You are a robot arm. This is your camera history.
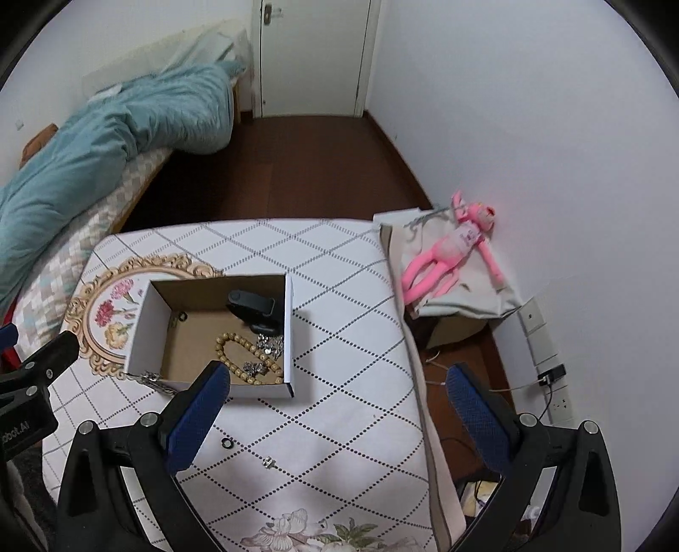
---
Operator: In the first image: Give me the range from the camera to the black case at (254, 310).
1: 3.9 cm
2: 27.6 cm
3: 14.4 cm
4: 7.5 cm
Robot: 2: 27.6 cm
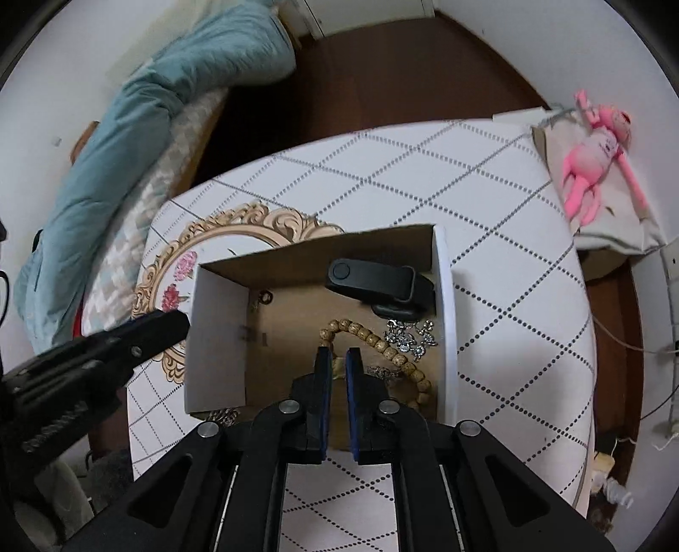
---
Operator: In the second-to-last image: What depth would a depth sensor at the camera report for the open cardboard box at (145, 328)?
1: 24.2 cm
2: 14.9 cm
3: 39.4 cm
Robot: 1: 24.2 cm
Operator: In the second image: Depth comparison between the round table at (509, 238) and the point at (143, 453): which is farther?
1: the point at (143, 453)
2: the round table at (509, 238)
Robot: 1: the point at (143, 453)
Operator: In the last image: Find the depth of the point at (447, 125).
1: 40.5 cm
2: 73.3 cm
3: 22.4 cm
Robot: 3: 22.4 cm
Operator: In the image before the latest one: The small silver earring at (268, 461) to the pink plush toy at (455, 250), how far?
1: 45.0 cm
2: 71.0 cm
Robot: 2: 71.0 cm
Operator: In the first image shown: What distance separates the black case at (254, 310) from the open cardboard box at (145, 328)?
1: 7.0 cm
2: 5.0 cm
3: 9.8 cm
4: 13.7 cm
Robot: 4: 13.7 cm
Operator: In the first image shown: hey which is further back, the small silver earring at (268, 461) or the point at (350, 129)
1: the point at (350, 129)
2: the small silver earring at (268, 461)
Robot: 1: the point at (350, 129)
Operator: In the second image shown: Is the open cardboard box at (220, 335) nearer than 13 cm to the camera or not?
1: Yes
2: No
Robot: 2: No
